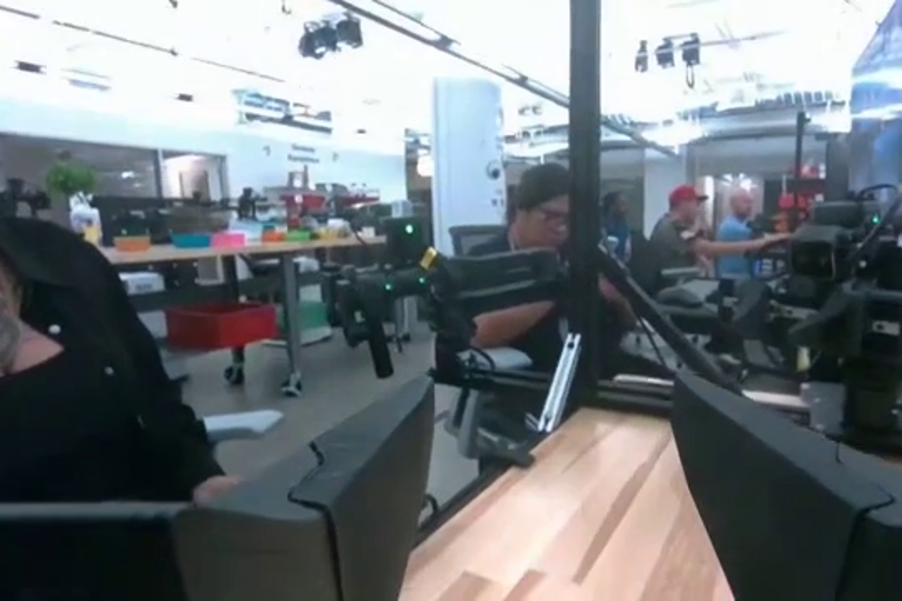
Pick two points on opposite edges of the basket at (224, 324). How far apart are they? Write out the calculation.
Real size ~ 26.6 cm
Edges: (219, 305), (224, 348)
Size in pixels = sqrt((224 - 219)**2 + (348 - 305)**2) = 43 px
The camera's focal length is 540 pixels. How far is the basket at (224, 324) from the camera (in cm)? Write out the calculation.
Depth = focal length * real size / size in pixels = 540 * 26.6 / 43 = 334.0 cm
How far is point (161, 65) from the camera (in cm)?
400.4
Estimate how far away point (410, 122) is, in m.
4.712
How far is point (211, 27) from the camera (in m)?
4.069
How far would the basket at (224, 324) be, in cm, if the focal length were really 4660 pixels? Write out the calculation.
Depth = focal length * real size / size in pixels = 4660 * 26.6 / 43 = 2882.7 cm
